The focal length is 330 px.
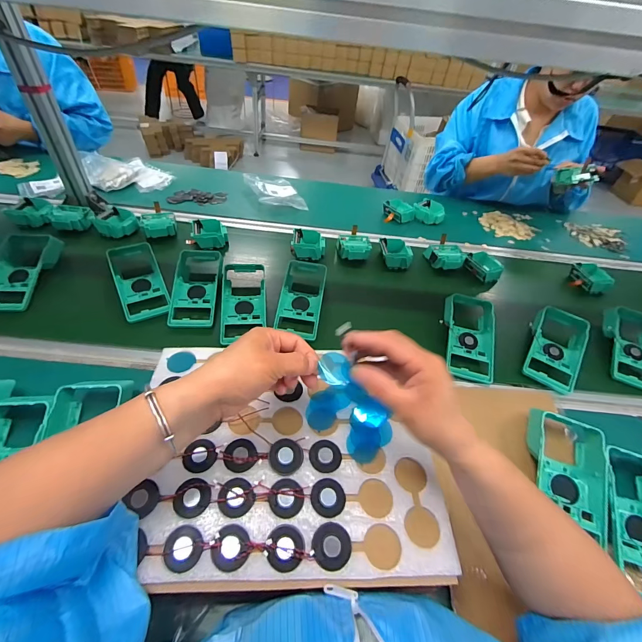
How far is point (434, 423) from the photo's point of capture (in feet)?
0.912

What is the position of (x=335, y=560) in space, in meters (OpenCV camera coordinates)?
(0.012, 0.212, 0.297)

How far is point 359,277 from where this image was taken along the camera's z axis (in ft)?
2.742

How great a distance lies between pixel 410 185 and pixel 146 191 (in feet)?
6.948

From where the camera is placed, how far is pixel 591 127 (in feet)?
3.378

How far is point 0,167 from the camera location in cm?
91.4

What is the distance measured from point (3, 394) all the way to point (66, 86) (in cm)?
110.5

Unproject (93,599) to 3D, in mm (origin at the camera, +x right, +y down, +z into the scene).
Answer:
(-172, 210, 249)

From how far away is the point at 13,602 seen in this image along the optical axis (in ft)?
0.670

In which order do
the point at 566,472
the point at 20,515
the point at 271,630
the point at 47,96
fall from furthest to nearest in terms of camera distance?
the point at 47,96 → the point at 566,472 → the point at 271,630 → the point at 20,515

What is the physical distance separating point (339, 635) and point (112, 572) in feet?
0.596

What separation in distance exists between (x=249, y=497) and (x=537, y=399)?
500 millimetres

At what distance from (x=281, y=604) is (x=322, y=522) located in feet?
0.224

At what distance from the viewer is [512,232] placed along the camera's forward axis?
0.989 meters

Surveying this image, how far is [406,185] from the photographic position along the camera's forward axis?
8.508 feet

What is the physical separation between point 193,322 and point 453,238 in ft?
2.466

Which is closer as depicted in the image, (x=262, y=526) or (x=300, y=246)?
(x=262, y=526)

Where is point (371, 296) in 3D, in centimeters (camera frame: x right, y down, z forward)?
(13.0, -6.5, 85.8)

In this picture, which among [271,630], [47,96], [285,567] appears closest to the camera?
[271,630]

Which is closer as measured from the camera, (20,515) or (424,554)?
(20,515)

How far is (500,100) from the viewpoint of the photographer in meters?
1.011

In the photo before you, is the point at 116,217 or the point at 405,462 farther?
the point at 116,217

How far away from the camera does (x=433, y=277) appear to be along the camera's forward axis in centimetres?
84.2
